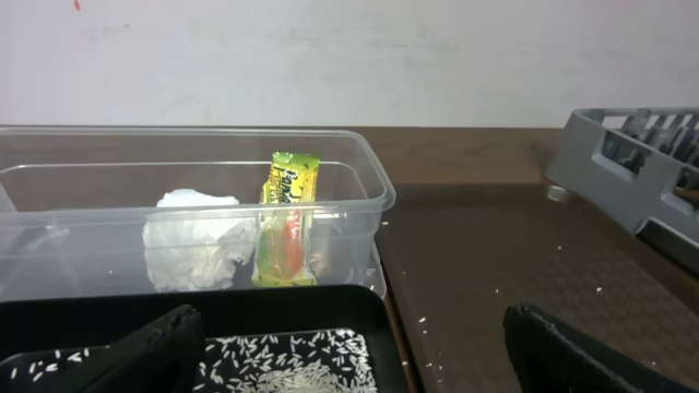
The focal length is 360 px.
The brown tray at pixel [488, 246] — how far ahead of the fingertips along the approach axis?
(A) 8.7 cm (B) 14.6 cm (C) 41.6 cm (D) 24.6 cm
(D) 24.6 cm
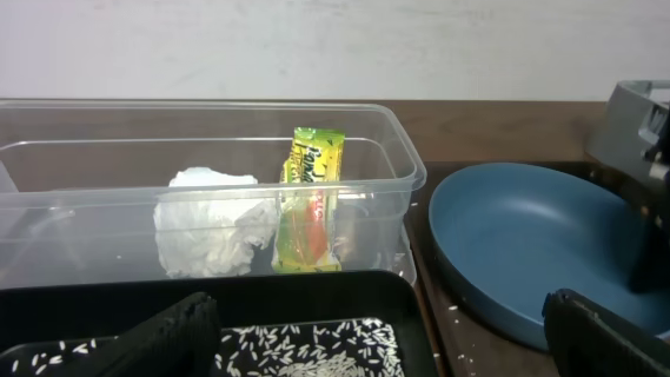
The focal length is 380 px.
The tissue — how far ahead of the fingertips along the approach axis?
(A) 12.9 cm (B) 40.5 cm (C) 22.9 cm (D) 7.3 cm
(A) 12.9 cm
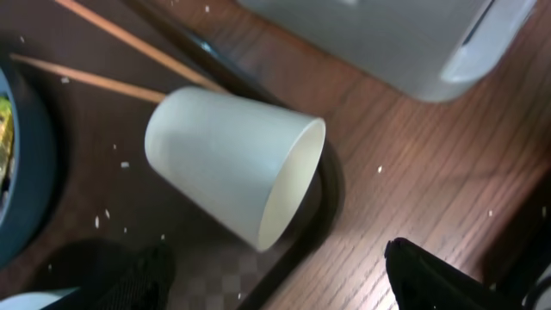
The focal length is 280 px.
The brown tray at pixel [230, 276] — how far ahead of the fingertips along the approach axis?
(A) 2.1 cm (B) 3.5 cm (C) 10.5 cm (D) 6.1 cm
(D) 6.1 cm
